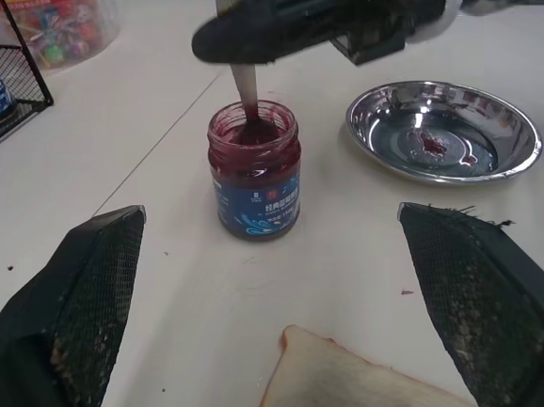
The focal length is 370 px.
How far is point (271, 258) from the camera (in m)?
0.241
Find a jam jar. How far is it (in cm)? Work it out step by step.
Pixel: (254, 172)
Edges: (211, 170), (298, 170)
Apparent size = 298 - 211 = 87 px
Physical size: about 5.2 cm
Depth = focal length * physical size / apparent size = 370 * 5.2 / 87 = 22.1 cm
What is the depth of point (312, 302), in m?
0.217
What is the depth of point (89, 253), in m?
0.069
